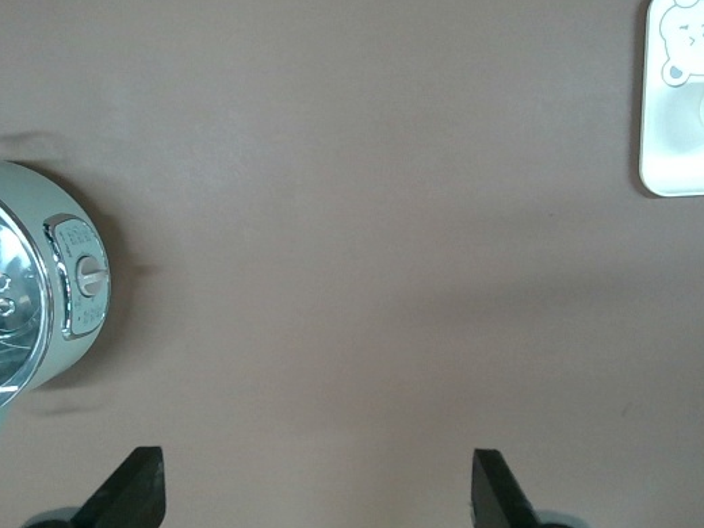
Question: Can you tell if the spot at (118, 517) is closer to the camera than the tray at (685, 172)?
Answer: Yes.

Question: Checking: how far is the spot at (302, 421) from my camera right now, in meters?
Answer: 0.625 m.

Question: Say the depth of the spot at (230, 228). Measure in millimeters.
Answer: 590 mm.

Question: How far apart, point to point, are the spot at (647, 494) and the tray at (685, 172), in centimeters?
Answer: 39.6 cm.

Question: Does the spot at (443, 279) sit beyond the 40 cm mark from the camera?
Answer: Yes.

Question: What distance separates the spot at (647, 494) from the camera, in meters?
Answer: 0.644 m.

